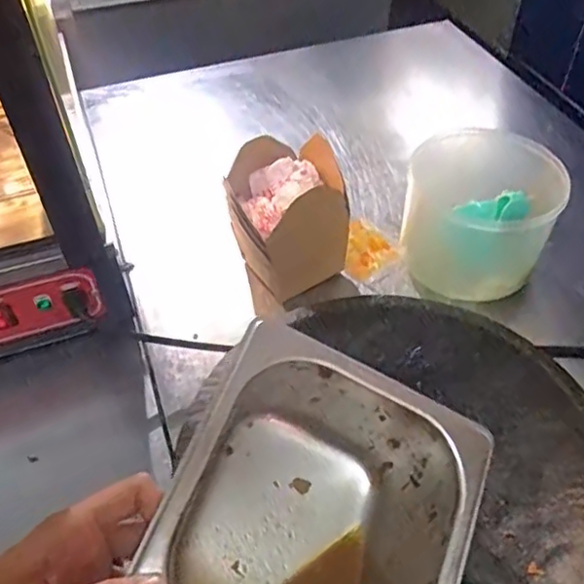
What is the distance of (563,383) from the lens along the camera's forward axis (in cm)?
52.2

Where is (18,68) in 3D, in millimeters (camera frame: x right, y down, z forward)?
(-331, -270, 745)

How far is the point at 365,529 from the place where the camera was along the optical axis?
16.26 inches

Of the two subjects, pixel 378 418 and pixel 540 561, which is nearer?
pixel 378 418

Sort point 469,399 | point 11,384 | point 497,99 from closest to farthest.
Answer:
point 469,399
point 11,384
point 497,99

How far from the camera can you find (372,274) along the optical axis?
0.725m

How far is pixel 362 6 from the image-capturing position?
1425 millimetres

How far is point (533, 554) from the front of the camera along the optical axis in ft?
1.507

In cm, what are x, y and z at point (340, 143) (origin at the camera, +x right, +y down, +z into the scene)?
(7.0, -21.7, 90.0)

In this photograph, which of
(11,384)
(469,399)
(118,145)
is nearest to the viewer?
(469,399)

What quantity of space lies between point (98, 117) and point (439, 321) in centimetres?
66.4

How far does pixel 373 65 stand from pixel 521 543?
91.0 cm

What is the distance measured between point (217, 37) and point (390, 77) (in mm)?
383

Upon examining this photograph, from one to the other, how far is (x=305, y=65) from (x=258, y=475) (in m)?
0.844

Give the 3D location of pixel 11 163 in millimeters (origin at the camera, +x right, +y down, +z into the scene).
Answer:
(-304, -140, 667)

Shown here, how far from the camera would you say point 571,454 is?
19.50 inches

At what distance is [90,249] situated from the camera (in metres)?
0.574

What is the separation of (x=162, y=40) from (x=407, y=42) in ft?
1.588

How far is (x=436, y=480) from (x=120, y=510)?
186 mm

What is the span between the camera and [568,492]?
1.571 feet

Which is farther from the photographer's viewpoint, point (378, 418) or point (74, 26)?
point (74, 26)

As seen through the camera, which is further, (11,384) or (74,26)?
(74,26)

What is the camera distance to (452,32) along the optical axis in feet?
3.848
